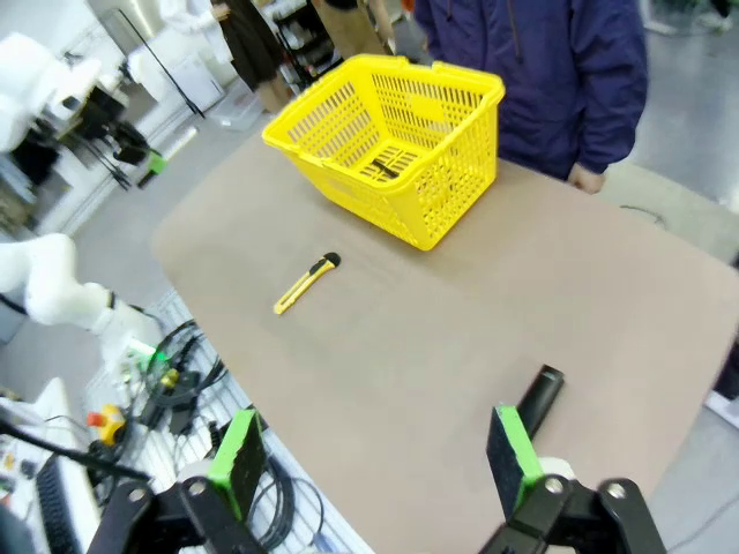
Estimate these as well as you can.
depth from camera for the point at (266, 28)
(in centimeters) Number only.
200.3
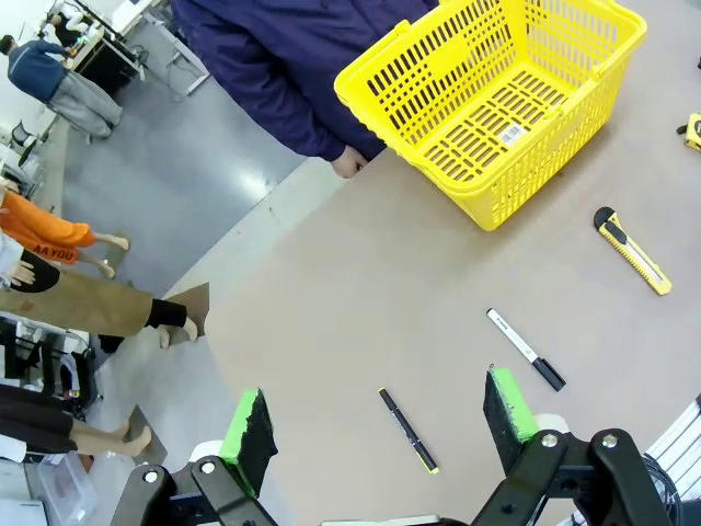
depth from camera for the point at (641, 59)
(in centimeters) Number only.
48.4
